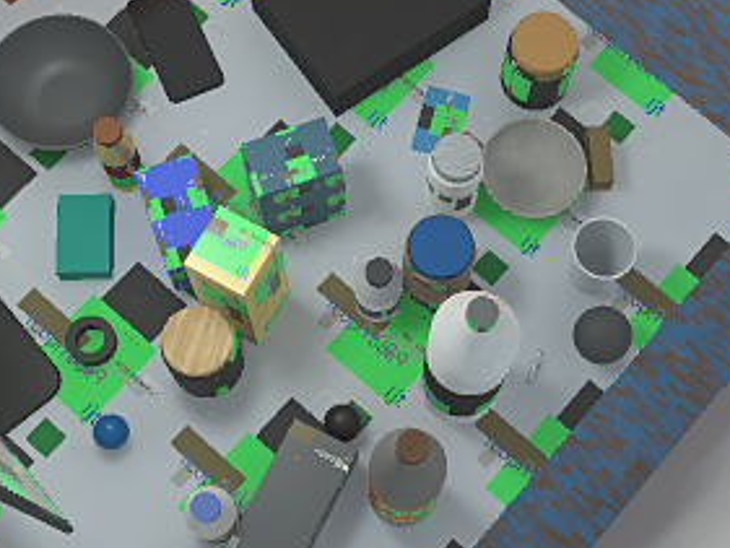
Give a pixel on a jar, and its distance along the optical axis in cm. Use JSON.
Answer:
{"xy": [201, 351], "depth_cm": 138.7}

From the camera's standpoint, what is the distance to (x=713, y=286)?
232.8 cm

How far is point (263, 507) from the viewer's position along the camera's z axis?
1382 mm

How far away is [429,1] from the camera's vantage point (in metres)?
1.57

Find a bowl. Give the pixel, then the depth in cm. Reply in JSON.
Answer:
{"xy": [533, 167], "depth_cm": 156.4}

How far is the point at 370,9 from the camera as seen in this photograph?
1.56 m

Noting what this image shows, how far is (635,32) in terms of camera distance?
2.48 m

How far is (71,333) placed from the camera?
4.876 feet

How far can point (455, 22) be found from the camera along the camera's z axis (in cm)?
156.6

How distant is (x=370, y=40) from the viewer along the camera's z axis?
1.55 m

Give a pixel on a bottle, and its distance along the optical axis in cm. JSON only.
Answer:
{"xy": [377, 289], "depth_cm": 142.2}
